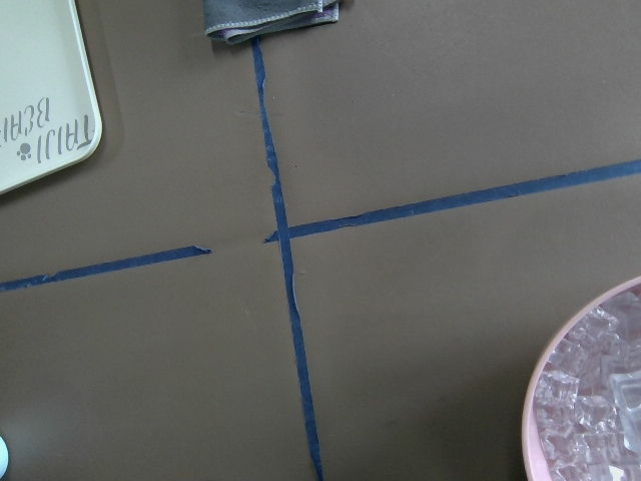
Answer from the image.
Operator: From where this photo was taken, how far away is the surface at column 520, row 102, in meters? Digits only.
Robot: 0.363
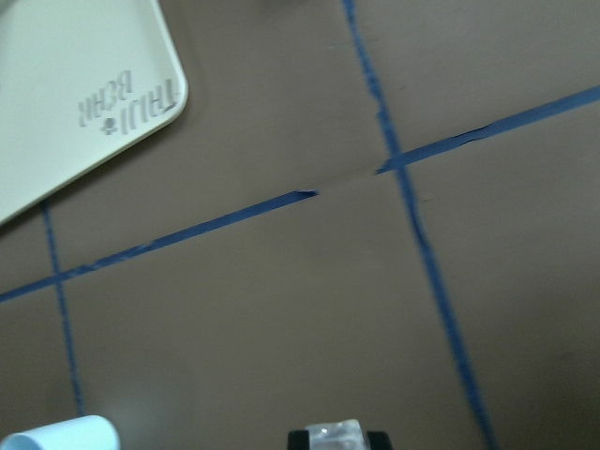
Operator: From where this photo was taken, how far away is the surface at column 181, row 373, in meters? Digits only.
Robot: 0.418
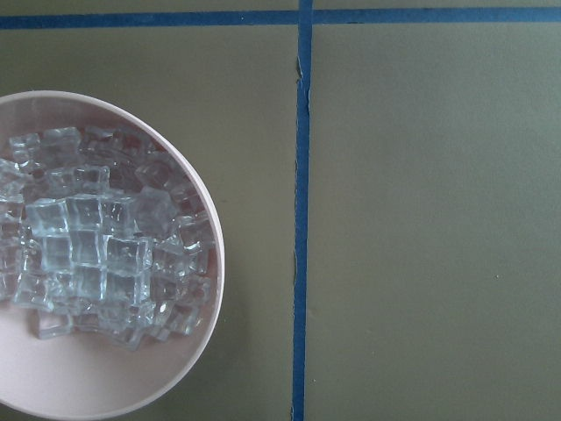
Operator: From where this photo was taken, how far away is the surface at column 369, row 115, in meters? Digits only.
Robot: 0.310
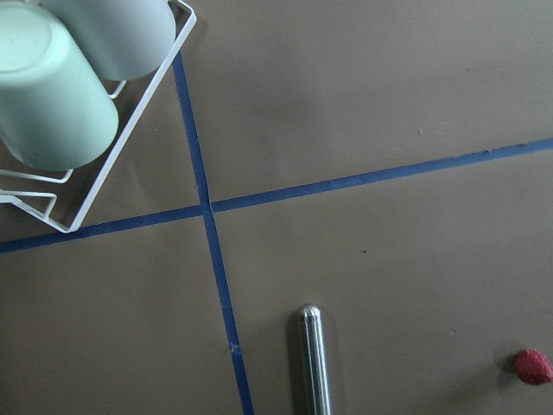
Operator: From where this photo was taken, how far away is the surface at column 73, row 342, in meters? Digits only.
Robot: 0.373
